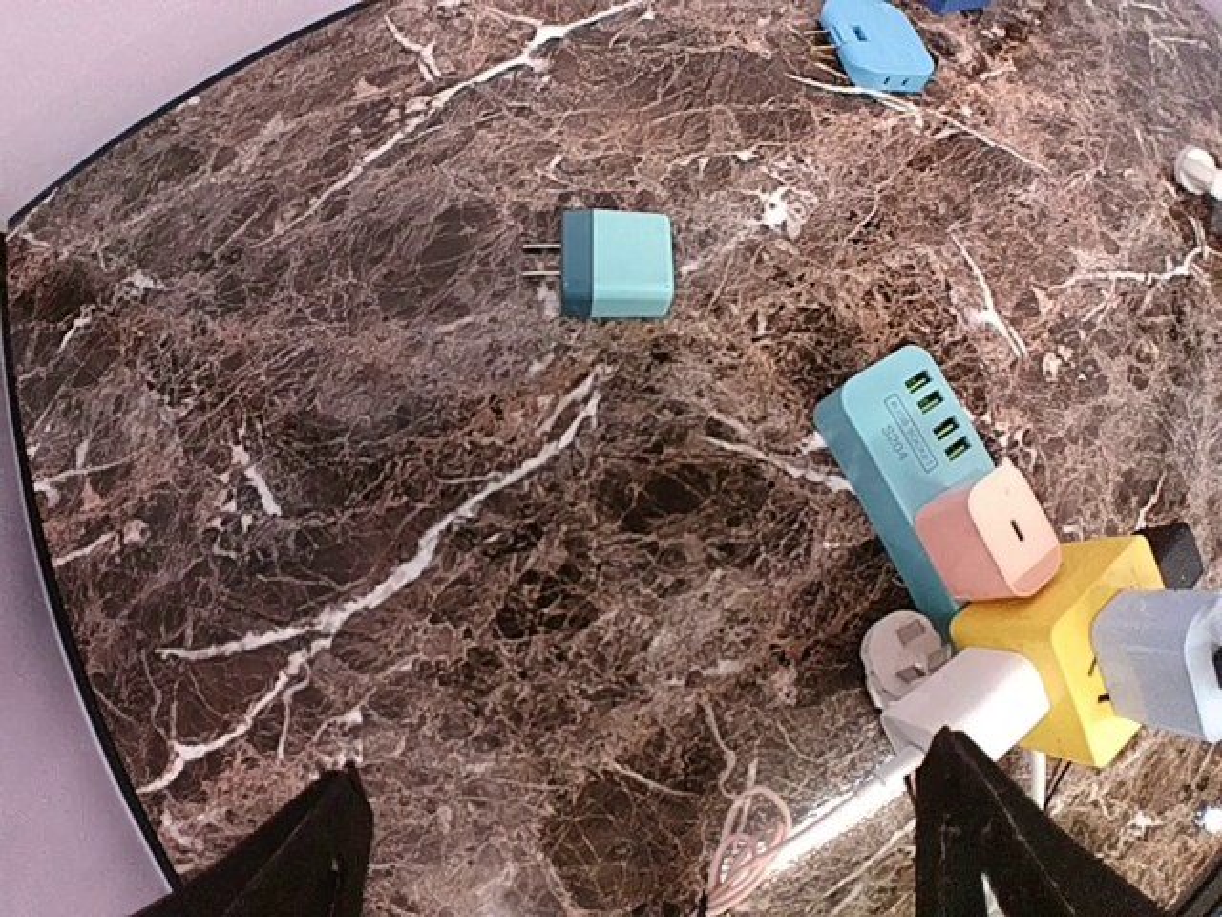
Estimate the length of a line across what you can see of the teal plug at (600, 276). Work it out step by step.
Actual span ≈ 4.4 cm
Opposite edges: (600, 211), (600, 318)
Span in pixels = 318 − 211 = 107 px
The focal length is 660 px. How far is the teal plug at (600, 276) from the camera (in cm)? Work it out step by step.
Distance from the camera = focal length × actual span / span in pixels = 660 × 4.4 / 107 = 27.1 cm
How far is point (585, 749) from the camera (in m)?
0.239
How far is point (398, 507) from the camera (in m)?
0.256
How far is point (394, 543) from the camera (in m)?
0.254
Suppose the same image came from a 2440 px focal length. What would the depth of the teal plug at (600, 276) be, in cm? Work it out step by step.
Distance from the camera = focal length × actual span / span in pixels = 2440 × 4.4 / 107 = 100.3 cm
